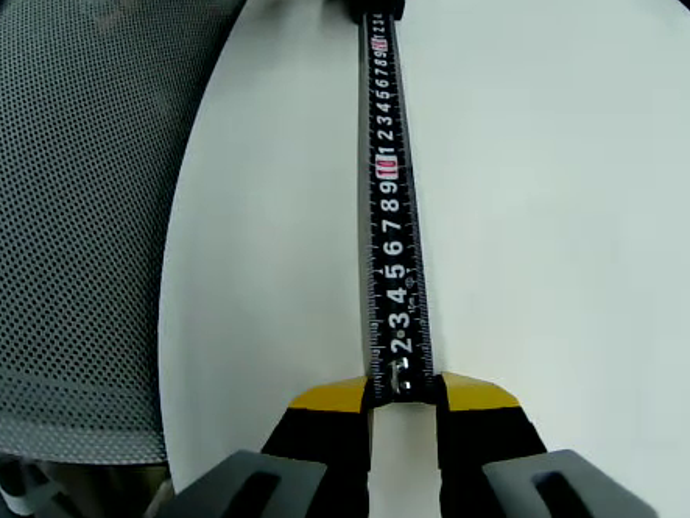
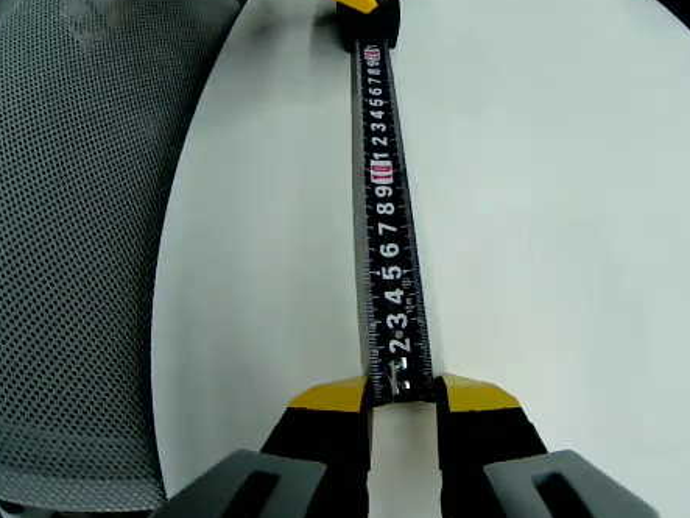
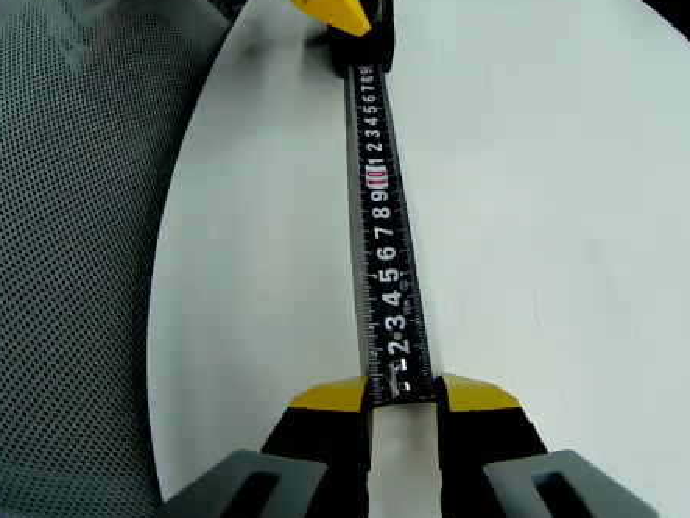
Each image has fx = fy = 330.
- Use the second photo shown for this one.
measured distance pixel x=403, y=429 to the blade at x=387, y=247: 3.1 inches
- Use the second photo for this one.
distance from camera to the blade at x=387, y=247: 5.6 inches
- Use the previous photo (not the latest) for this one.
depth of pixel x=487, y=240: 5.6 inches
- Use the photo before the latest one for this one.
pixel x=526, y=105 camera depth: 6.5 inches
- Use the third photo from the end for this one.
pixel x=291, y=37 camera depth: 8.4 inches
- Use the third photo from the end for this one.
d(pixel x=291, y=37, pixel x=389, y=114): 5.0 inches
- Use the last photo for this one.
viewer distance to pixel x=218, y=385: 5.6 inches
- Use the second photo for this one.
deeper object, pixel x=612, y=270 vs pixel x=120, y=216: pixel x=120, y=216
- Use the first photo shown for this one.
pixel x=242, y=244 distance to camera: 6.5 inches
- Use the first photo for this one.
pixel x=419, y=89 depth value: 6.8 inches
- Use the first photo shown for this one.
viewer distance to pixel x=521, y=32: 6.9 inches
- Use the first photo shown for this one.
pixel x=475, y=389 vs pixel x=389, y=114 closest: pixel x=475, y=389
